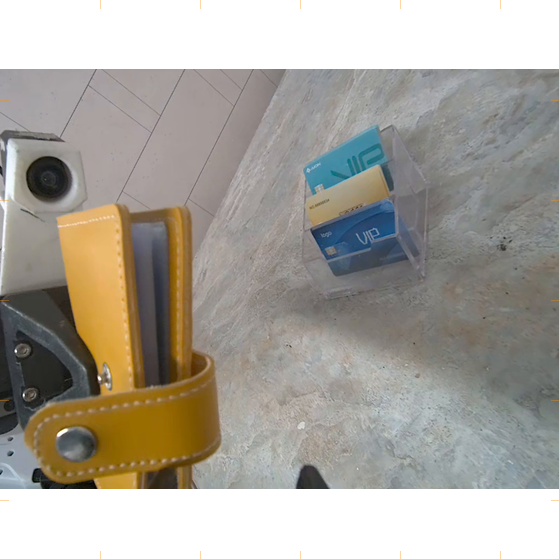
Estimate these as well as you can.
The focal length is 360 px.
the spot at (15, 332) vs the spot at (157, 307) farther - the spot at (15, 332)
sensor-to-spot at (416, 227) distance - 33.3 centimeters
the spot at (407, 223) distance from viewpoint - 32.3 centimeters
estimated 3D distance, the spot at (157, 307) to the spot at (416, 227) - 28.2 centimeters
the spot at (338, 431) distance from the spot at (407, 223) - 17.7 centimeters
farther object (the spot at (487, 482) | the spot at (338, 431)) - the spot at (338, 431)
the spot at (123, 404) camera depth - 7.9 centimeters
